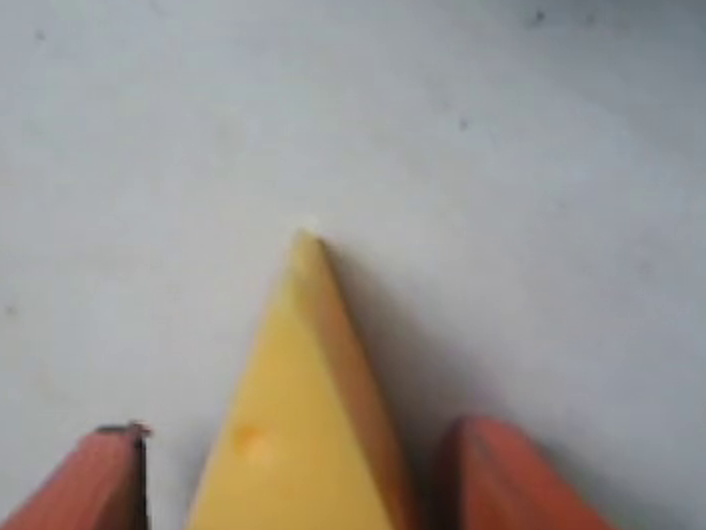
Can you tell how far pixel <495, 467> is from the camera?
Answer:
0.110 meters.
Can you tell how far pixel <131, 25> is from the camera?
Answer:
0.122 meters.
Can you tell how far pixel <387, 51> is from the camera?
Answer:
0.121 meters.
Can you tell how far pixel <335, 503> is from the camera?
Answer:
0.098 meters.
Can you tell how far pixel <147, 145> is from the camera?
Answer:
0.127 meters.
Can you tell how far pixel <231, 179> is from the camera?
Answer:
0.128 meters.
